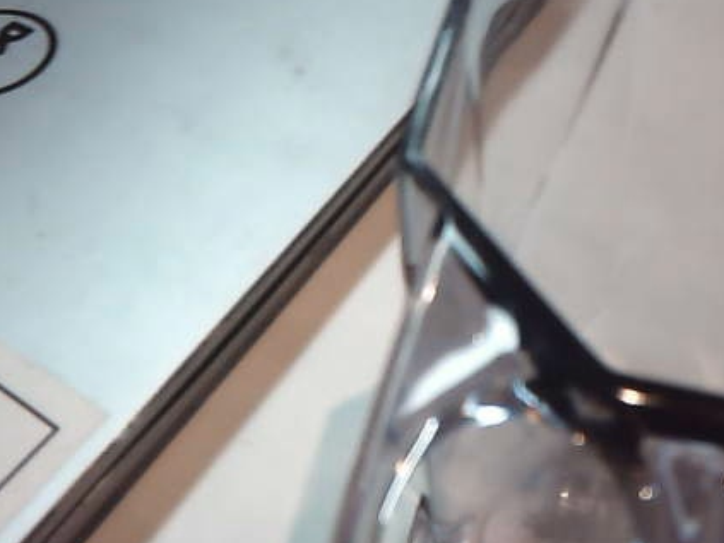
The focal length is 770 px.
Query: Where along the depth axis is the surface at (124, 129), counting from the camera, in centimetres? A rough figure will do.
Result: 20 cm
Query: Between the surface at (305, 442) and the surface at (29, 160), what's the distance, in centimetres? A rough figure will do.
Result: 10 cm
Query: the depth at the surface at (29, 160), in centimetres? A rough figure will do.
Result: 19 cm
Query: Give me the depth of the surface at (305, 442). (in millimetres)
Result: 170 mm
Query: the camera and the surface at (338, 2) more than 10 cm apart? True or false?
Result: True
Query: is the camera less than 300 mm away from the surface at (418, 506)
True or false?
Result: True
